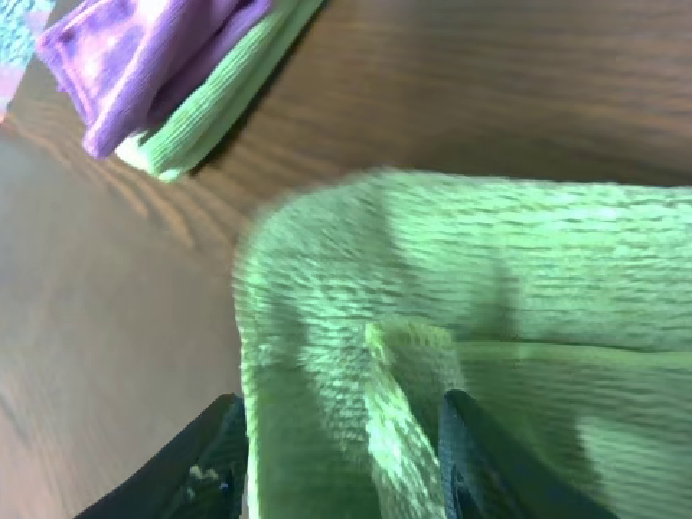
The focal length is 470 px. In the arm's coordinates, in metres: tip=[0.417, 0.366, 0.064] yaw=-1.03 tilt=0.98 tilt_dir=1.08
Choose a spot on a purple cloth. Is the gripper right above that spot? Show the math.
Purple cloth: pixel (139, 51)
Where the gripper would land: (385, 430)
Offset right in the image ≈ -0.125 m
Offset up in the image ≈ 0.175 m
Image right, in the arm's axes = (cos(yaw), sin(yaw)) = (cos(-1.03), sin(-1.03)) = (0.515, -0.857)
Image up, in the arm's axes = (-sin(yaw), cos(yaw)) = (0.857, 0.515)
Move = offset right × image right + offset up × image up = -0.125 × (0.515, -0.857) + 0.175 × (0.857, 0.515) = (0.086, 0.197) m
Target = tip + move = (0.417, 0.366) + (0.086, 0.197) = (0.503, 0.563) m
Length of the move = √(0.086² + 0.197²) = 0.215 m
Lined up (within 0.02 m)? 0.215 ≥ 0.02, so no
